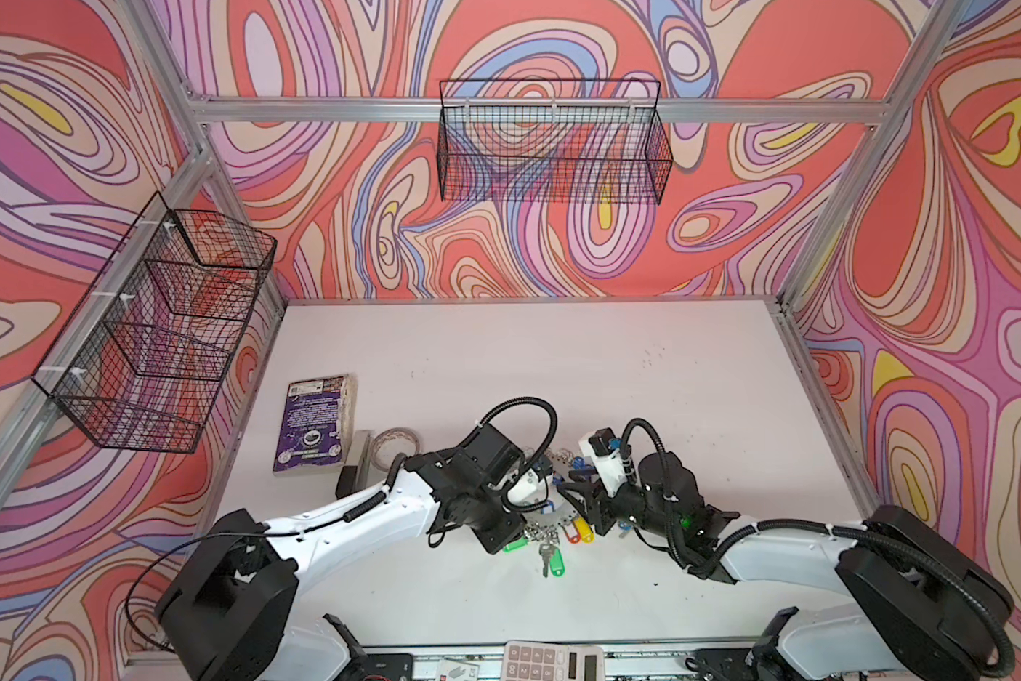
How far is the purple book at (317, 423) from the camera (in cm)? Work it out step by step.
Opposite edges: (281, 421), (353, 425)
Real size ≈ 14.0 cm
Size in pixels = √((353 - 281)² + (425 - 421)²) = 72 px
Focal length ≈ 530 px
Depth = focal length × real size / size in pixels = 530 × 14.0 / 72 = 103.1 cm
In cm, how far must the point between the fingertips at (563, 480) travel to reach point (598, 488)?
9.8
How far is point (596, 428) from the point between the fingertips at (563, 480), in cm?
12.8
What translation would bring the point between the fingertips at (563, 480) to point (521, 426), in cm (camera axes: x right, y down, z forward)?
-6.9, -10.5, -13.2
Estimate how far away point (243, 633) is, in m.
0.409
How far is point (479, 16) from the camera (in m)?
0.838
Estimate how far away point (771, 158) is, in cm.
103.4
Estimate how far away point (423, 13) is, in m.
0.840
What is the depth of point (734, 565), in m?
0.622
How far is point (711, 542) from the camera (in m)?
0.647
